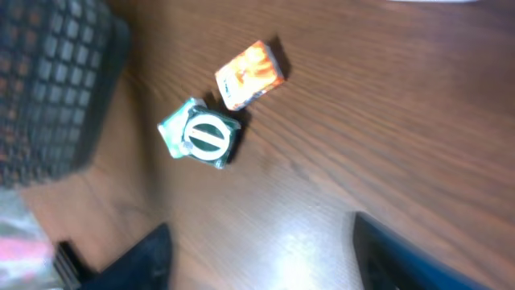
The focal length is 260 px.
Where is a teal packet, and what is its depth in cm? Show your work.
Pixel: (199, 131)
Edge pixels: (186, 156), (209, 110)
Size in the image = sqrt((209 - 186)**2 + (156 - 110)**2) = 51 px
Real size ~ 6.6 cm
Depth = focal length * real size / size in the image = 260 * 6.6 / 51 = 33.6 cm
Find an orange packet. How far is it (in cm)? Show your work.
Pixel: (249, 76)
Edge pixels: (220, 92), (274, 59)
Size in the image = sqrt((274 - 220)**2 + (92 - 59)**2) = 63 px
Real size ~ 7.7 cm
Depth = focal length * real size / size in the image = 260 * 7.7 / 63 = 31.8 cm
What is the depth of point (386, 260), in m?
0.068
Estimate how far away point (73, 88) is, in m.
0.430
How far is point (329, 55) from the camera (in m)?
0.282
